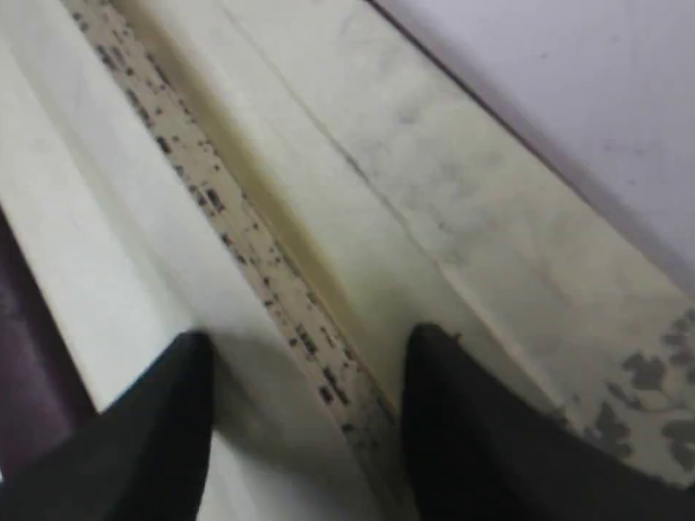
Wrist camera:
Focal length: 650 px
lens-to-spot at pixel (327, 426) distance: 11.8 centimeters
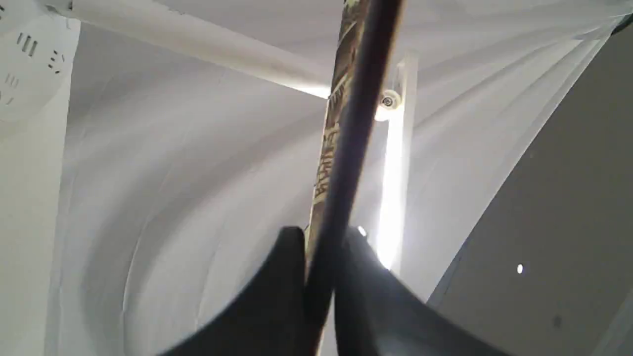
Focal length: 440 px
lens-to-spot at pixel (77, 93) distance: 124.4 centimeters
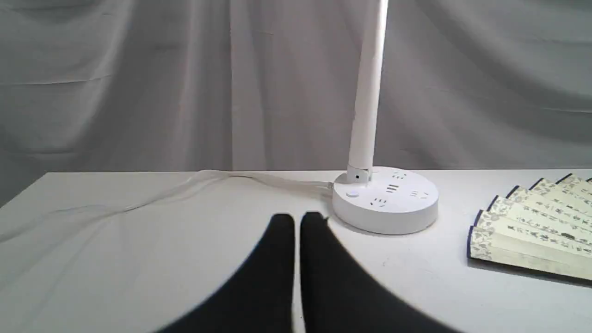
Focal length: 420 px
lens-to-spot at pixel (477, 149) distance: 150.7 centimeters
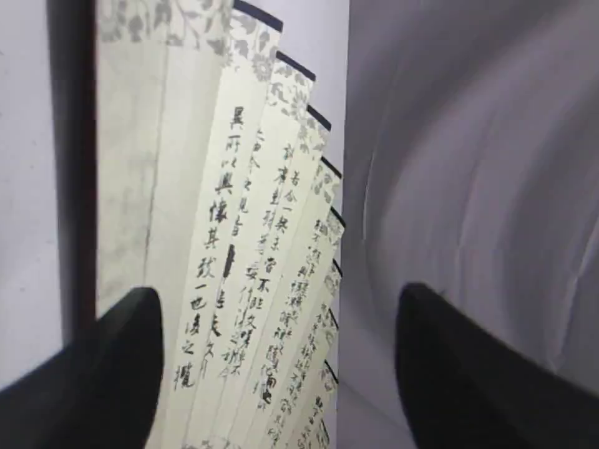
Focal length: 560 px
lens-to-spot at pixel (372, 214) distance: 141.4 centimeters
